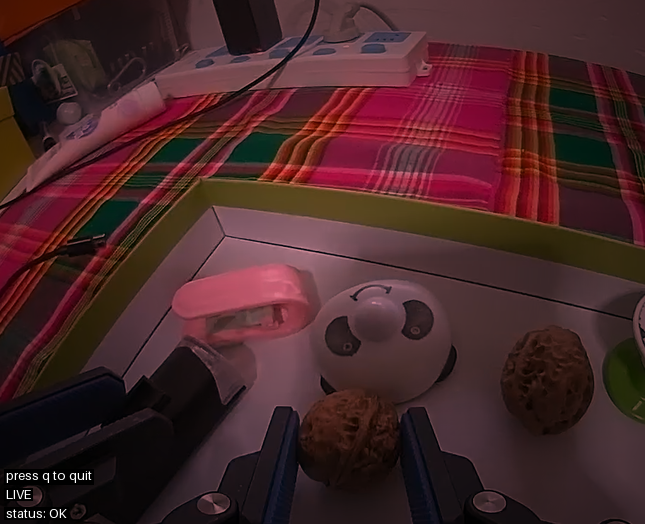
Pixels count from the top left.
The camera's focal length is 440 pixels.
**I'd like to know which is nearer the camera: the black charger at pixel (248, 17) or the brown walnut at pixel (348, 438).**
brown walnut

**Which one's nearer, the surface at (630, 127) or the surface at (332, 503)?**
surface at (332, 503)

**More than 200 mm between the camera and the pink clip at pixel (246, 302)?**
no

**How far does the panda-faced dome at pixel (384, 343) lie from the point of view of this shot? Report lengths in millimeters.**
126

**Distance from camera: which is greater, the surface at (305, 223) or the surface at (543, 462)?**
surface at (305, 223)

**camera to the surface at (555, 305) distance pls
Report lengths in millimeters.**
142

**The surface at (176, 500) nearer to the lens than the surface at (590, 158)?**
yes

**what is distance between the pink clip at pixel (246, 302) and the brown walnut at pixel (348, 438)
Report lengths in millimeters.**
60

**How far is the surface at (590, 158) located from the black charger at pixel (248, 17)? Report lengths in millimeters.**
286

